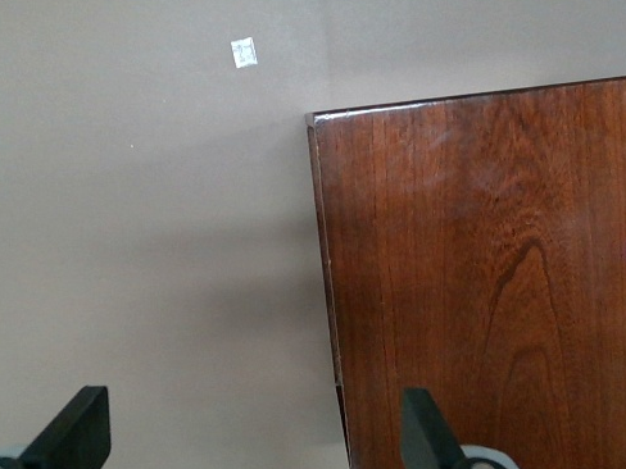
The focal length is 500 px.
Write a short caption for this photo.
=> Gripper above a glossy wooden surface
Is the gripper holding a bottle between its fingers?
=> No, there is no bottle between the gripper's fingers.
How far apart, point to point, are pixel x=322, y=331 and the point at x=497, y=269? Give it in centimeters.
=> 27.6
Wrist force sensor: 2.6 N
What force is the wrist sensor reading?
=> 2.6 N
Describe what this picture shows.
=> Two dark gripper fingers reach in from the bottom edge, with a glossy reddish-brown wooden panel on the right and a plain greyish-beige surface with a small pale square on the left.
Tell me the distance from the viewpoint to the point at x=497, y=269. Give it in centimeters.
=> 38.9
